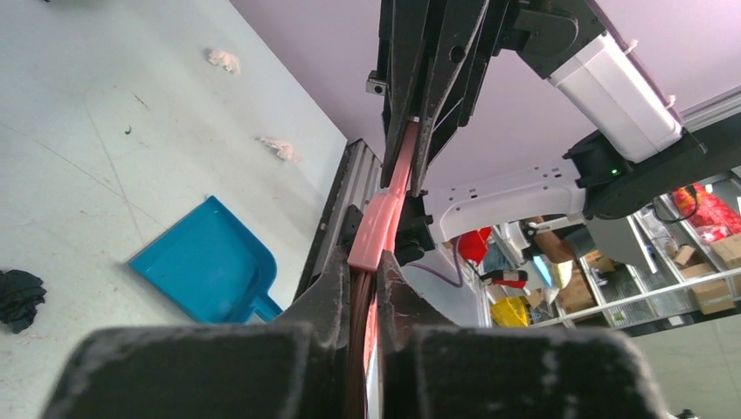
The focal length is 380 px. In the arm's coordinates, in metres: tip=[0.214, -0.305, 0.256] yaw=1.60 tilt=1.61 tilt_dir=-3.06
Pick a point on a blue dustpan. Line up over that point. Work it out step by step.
Blue dustpan: at (209, 265)
Spot straight below the gripper: (95, 388)
Offset right in the image ≈ 0.049 m
Offset up in the image ≈ 0.130 m
Image right, in the arm's axes = (cos(yaw), sin(yaw)) = (cos(1.60), sin(1.60)) = (-0.029, 1.000)
Image up, in the arm's axes = (-sin(yaw), cos(yaw)) = (-1.000, -0.029)
Move = offset right × image right + offset up × image up = 0.049 × (-0.029, 1.000) + 0.130 × (-1.000, -0.029) = (-0.131, 0.045) m
Goal = tip + move = (0.214, -0.305) + (-0.131, 0.045) = (0.083, -0.260) m
Length of the move = √((-0.131)² + 0.045²) = 0.139 m
Lined up before moving (within 0.02 m)? 0.139 ≥ 0.02, so no
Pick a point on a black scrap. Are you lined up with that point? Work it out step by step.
Black scrap: at (22, 290)
Spot straight below the gripper: (95, 388)
Offset right in the image ≈ -0.071 m
Offset up in the image ≈ 0.041 m
Image right, in the arm's axes = (cos(yaw), sin(yaw)) = (cos(1.60), sin(1.60)) = (-0.029, 1.000)
Image up, in the arm's axes = (-sin(yaw), cos(yaw)) = (-1.000, -0.029)
Move = offset right × image right + offset up × image up = -0.071 × (-0.029, 1.000) + 0.041 × (-1.000, -0.029) = (-0.039, -0.072) m
Goal = tip + move = (0.214, -0.305) + (-0.039, -0.072) = (0.175, -0.377) m
Length of the move = √((-0.039)² + (-0.072)²) = 0.082 m
Lined up (within 0.02 m)? 0.082 ≥ 0.02, so no
